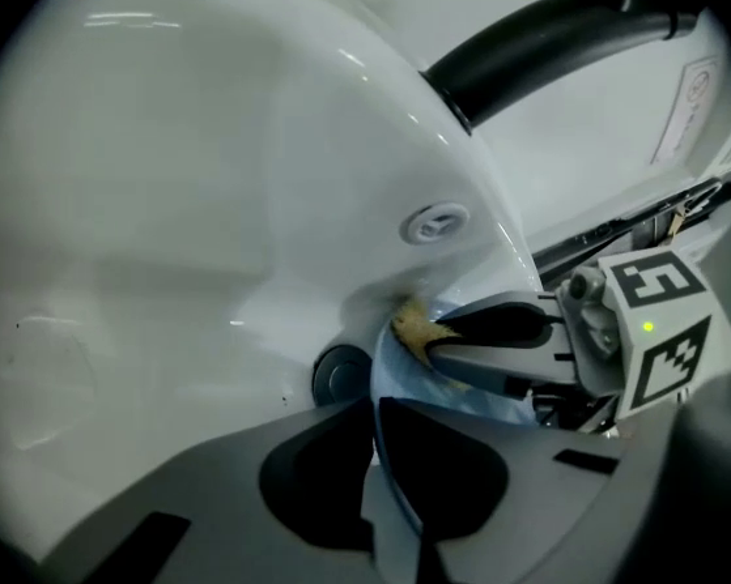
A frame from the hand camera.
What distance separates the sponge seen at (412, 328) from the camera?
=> Maybe 5.5 in.
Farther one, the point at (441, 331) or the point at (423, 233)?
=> The point at (441, 331) is the more distant one.
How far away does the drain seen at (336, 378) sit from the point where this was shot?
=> 4.8 in or so.
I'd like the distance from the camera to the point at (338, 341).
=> The point at (338, 341) sits about 5.1 in away.
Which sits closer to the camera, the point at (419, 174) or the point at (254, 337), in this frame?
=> The point at (419, 174) is the nearer one.
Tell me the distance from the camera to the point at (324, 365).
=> I'd say 4.7 in.
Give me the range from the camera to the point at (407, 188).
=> That's 2.7 in.
